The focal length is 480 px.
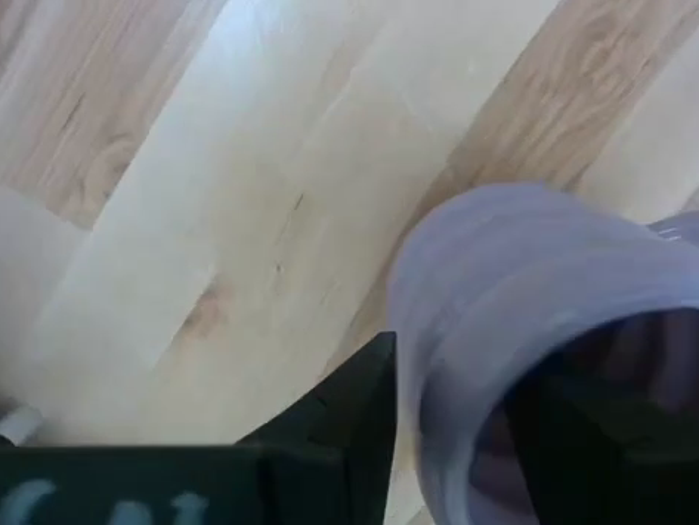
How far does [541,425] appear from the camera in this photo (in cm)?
7.7

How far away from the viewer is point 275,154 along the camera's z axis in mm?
163

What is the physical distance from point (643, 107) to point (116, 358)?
20.8cm

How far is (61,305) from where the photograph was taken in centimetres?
17.7

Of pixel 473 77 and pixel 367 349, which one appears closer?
pixel 367 349

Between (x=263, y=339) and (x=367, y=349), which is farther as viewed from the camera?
(x=263, y=339)

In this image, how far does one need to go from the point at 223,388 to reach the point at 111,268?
0.058m

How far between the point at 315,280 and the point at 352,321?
2.1 cm

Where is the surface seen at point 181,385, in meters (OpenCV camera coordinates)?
(-0.062, 0.046, 0.185)

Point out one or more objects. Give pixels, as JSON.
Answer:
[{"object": "light purple handled mug", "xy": [590, 337]}]

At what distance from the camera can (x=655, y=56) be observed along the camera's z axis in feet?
0.496

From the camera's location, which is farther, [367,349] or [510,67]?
[510,67]

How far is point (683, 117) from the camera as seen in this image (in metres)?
0.156

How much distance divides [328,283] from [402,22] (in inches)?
3.54

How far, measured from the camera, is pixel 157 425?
189 mm

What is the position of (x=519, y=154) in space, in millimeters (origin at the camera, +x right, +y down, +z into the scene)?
(59, -37, 160)

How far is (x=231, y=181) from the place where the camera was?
16.5 cm

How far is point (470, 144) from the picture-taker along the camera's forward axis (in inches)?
6.31
